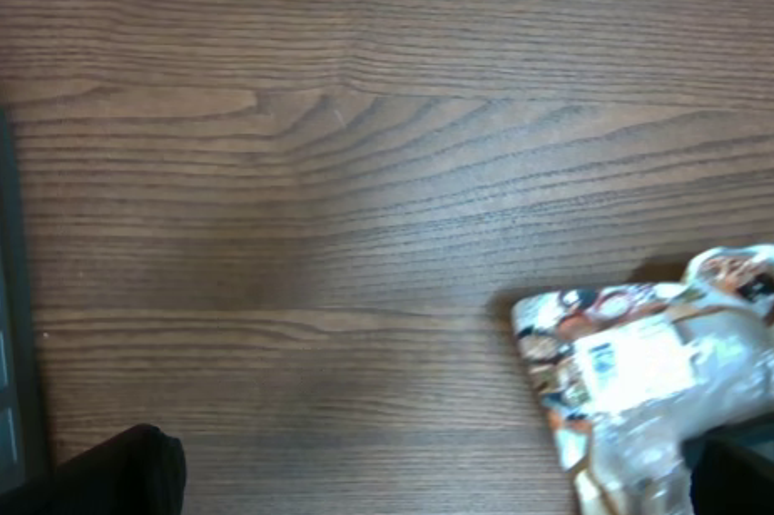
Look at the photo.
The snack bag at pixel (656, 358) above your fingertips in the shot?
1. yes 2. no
1
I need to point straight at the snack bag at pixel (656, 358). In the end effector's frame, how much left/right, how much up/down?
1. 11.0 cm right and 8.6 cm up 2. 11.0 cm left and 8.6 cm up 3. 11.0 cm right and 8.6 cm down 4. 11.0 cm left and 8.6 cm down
3
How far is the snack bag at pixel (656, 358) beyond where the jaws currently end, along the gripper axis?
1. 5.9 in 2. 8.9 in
1
